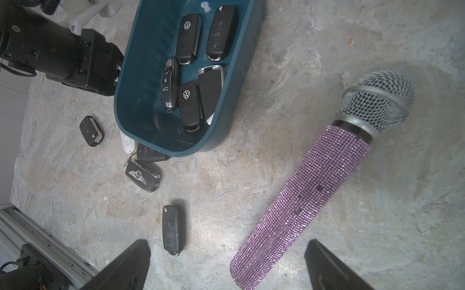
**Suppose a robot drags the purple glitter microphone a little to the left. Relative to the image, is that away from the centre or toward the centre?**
toward the centre

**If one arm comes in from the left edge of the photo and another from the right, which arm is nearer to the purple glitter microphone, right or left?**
right

